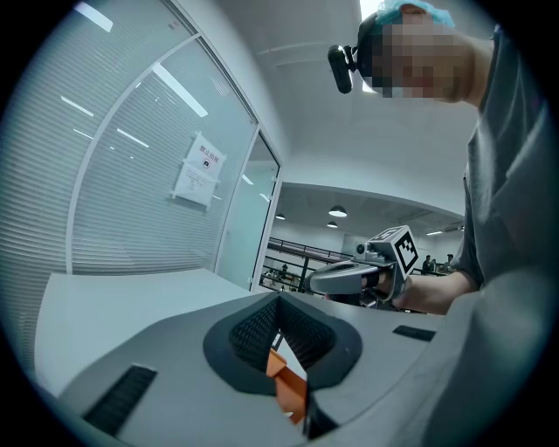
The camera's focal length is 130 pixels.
closer one (the spot at pixel (x=371, y=247), the spot at pixel (x=250, y=182)): The spot at pixel (x=371, y=247).
the spot at pixel (x=240, y=111) vs the spot at pixel (x=340, y=243) closest: The spot at pixel (x=240, y=111).
the spot at pixel (x=274, y=189) depth: 7.2 feet.
the spot at pixel (x=255, y=161) depth value: 5.2 feet.
